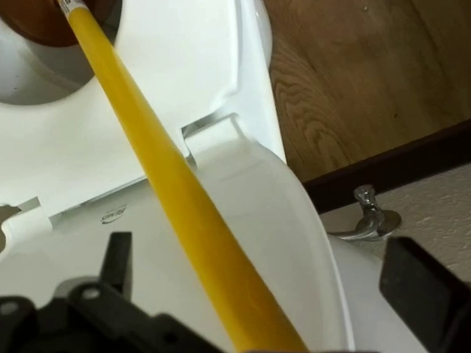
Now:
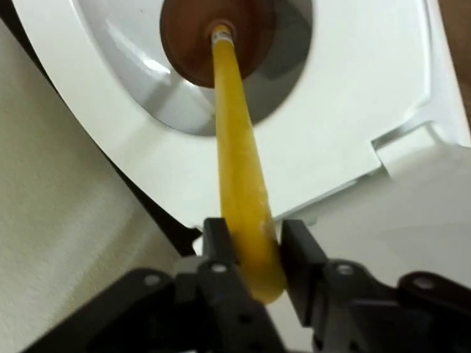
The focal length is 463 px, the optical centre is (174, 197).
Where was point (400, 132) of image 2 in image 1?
[212, 119]
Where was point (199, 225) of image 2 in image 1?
[13, 201]
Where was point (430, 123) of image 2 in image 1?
[234, 116]
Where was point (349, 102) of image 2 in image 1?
[161, 83]
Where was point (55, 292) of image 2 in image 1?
out of view
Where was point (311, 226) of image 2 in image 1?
[123, 213]
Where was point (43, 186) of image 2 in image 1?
out of view
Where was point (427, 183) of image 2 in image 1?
[224, 181]
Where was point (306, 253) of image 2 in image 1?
on the gripper
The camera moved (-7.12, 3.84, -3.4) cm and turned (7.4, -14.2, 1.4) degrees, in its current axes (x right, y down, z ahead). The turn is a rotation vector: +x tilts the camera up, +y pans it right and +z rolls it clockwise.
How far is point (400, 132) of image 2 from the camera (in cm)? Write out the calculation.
In image 1: (212, 119)
Lens distortion: small
Without the rotation = (212, 119) rotated by (-7.4, 14.2, -1.4) degrees = (330, 175)
Parallax in x = 330 - 400 = -70 px
Pixels from centre = 330 - 174 = 156 px
Depth = (focal length * move right - pixels from centre * move ahead) / parallax = (463 * (-7.12) - 156 * (-3.4)) / (-70) = (-3296.56 - (-530.4)) / (-70) = -2766.16 / (-70) = 39.5 cm
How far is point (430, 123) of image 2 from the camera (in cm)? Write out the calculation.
In image 1: (234, 116)
Lens distortion: small
Without the rotation = (234, 116) rotated by (-7.4, 14.2, -1.4) degrees = (354, 171)
Parallax in x = 354 - 430 = -76 px
Pixels from centre = 354 - 174 = 180 px
Depth = (focal length * move right - pixels from centre * move ahead) / parallax = (463 * (-7.12) - 180 * (-3.4)) / (-76) = (-3296.56 - (-612)) / (-76) = -2684.56 / (-76) = 35.3 cm
